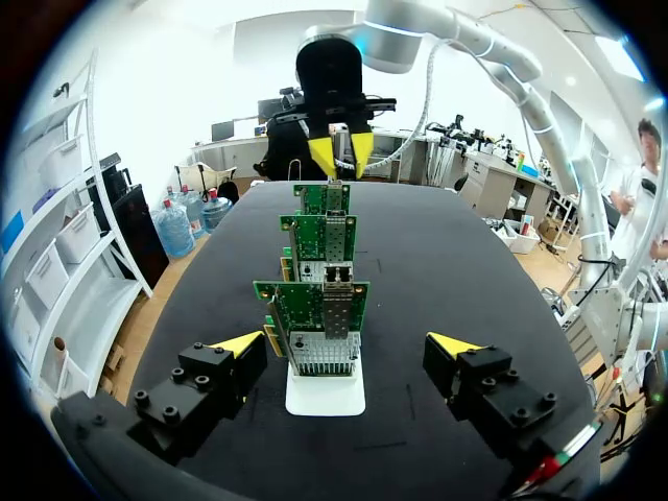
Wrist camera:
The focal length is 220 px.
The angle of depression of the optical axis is 37 deg.
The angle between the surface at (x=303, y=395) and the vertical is 87 deg.
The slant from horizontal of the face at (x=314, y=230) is 83 deg.
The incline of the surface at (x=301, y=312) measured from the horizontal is 87 deg.
